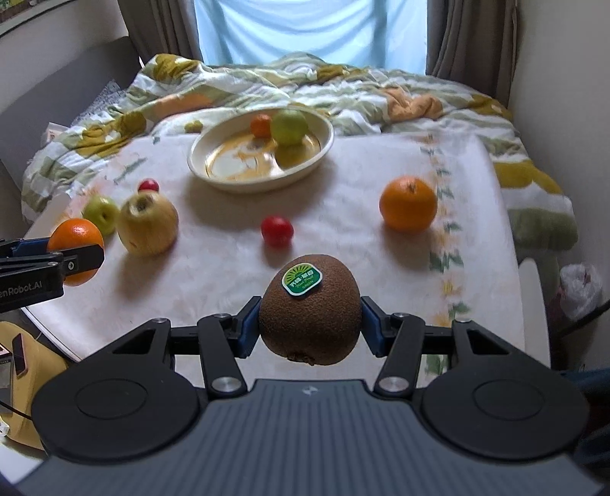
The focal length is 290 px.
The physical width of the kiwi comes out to 4 cm.
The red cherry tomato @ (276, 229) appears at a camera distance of 26 cm.
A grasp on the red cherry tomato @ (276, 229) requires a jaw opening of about 3 cm.
